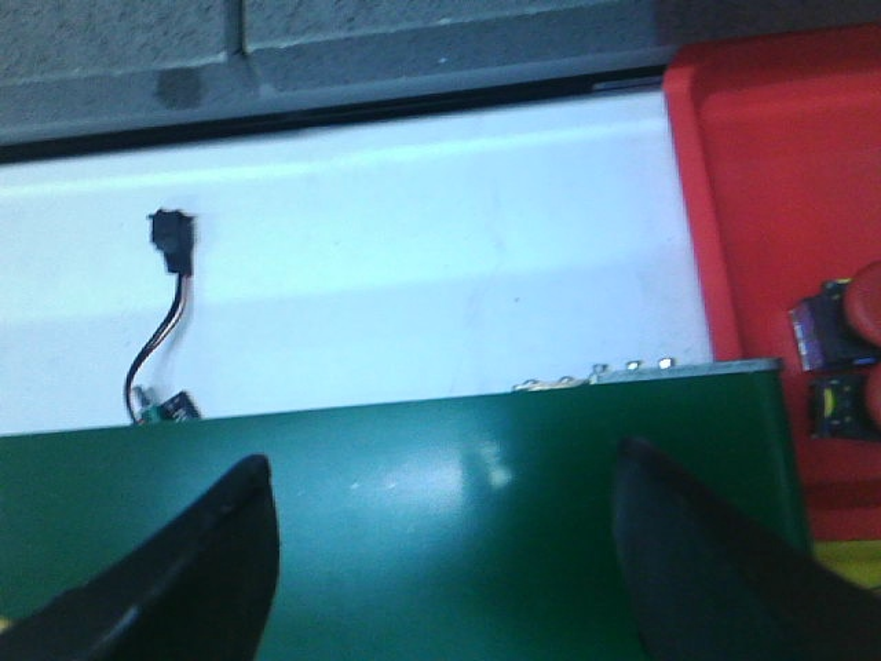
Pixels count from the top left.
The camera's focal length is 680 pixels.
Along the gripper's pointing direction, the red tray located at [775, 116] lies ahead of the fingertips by 11.3 in.
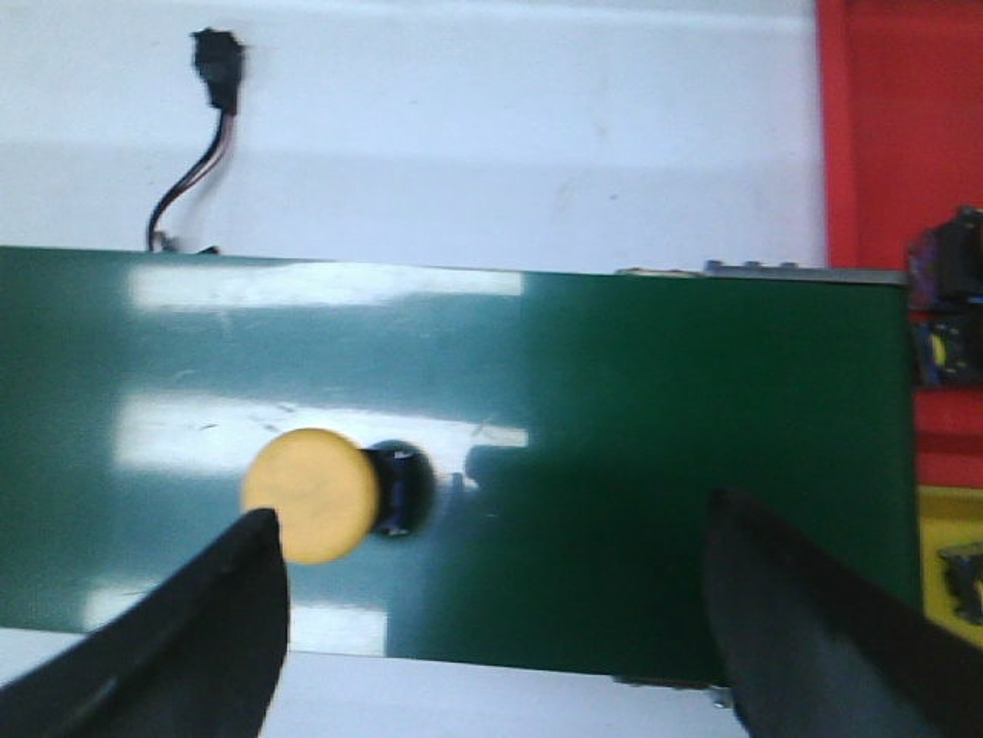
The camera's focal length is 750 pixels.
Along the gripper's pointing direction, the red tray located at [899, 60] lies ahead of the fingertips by 11.9 in.
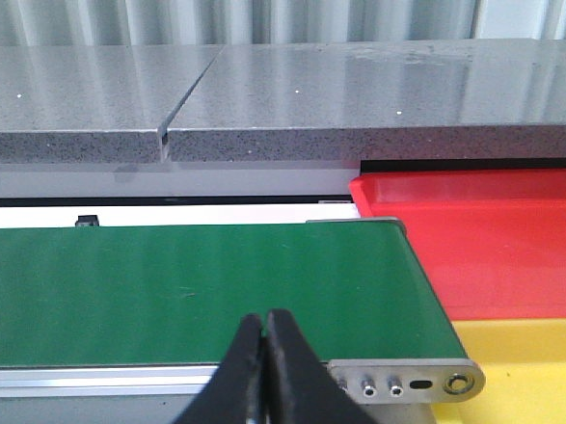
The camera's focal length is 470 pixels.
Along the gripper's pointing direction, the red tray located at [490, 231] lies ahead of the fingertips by 14.3 in.
